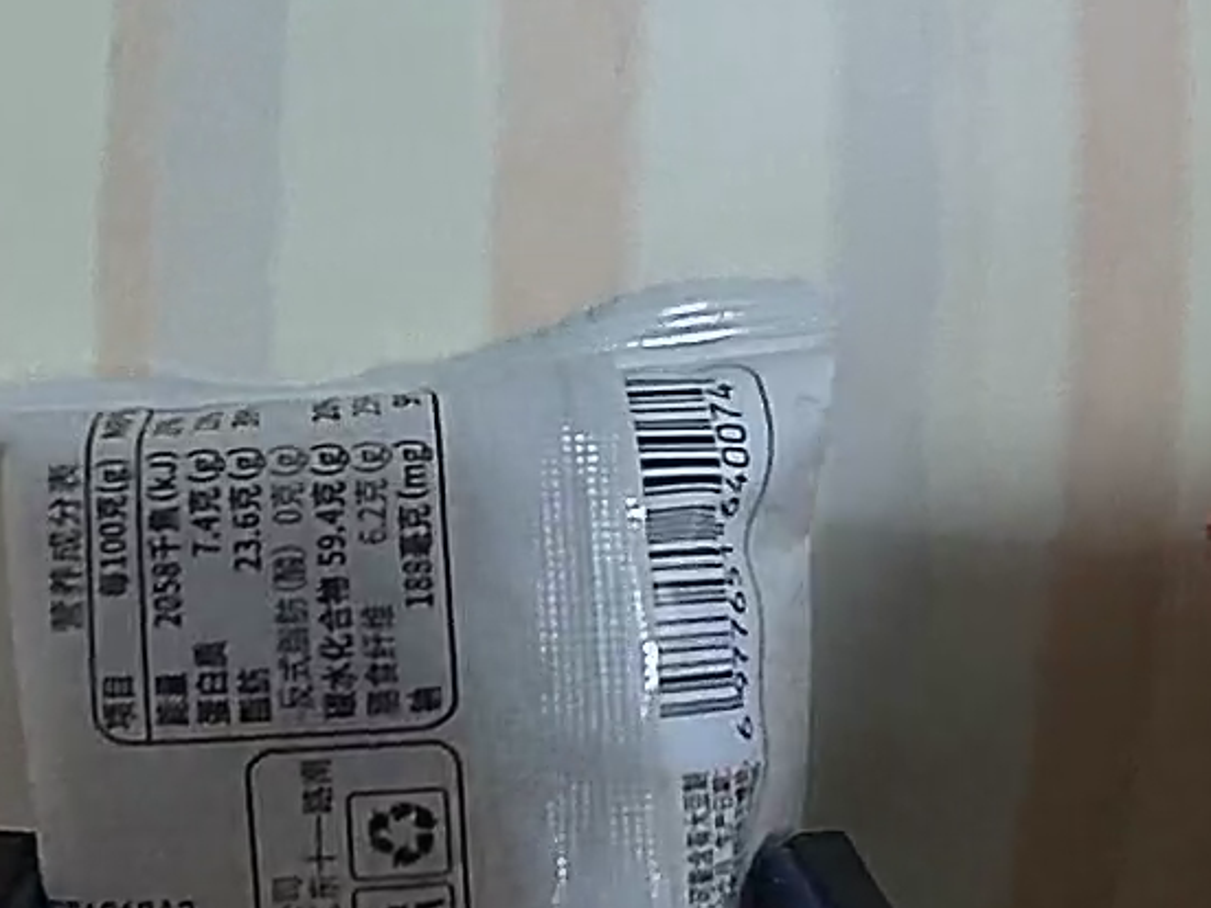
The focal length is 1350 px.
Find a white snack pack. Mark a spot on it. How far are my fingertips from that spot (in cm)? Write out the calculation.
Where the fingertips would meet: at (404, 853), depth ≈ 13.1 cm
White snack pack: at (422, 762), depth ≈ 10.8 cm
Ahead = object depth - fingertip depth = 10.8 - 13.1 = -2.3 cm
Right of the fingertips ≈ 0.1 cm
Down from the fingertips ≈ -1.4 cm
Straight-line distance = sqrt(ahead^2 + right^2 + down^2) = sqrt((-2.3)^2 + 0.1^2 + (-1.4)^2) = 2.7 cm
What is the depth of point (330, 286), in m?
0.118
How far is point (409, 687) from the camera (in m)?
0.108
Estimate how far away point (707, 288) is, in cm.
11.8
